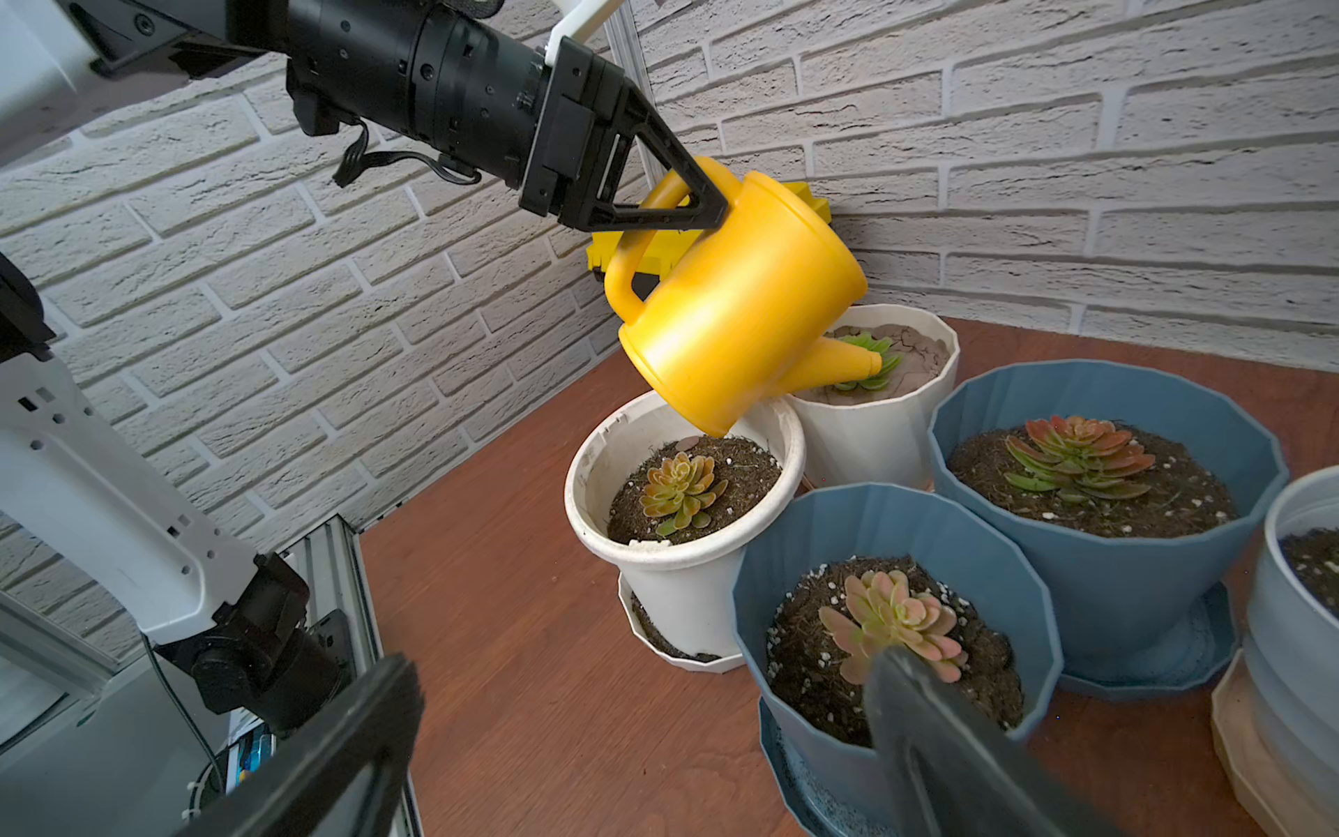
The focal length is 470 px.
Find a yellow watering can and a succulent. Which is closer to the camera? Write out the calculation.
Yellow watering can: at (739, 312), depth ~ 25.5 cm
Succulent: at (682, 489), depth ~ 33.9 cm
Depths: 25.5 < 33.9
Closer: yellow watering can
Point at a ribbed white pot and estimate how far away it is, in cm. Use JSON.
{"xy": [869, 434], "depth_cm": 33.8}
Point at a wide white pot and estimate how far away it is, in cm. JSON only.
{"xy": [682, 593], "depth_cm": 29.8}
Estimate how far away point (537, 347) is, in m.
0.840
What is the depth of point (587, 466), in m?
0.362
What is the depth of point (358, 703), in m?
0.082
